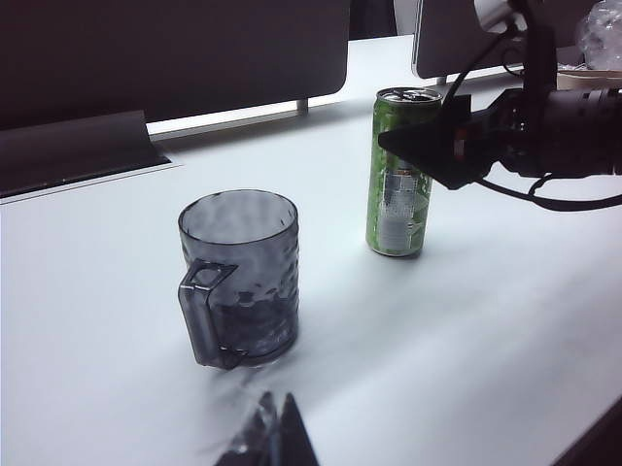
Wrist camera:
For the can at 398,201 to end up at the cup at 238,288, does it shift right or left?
Left
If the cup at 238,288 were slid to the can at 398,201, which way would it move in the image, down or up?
Up
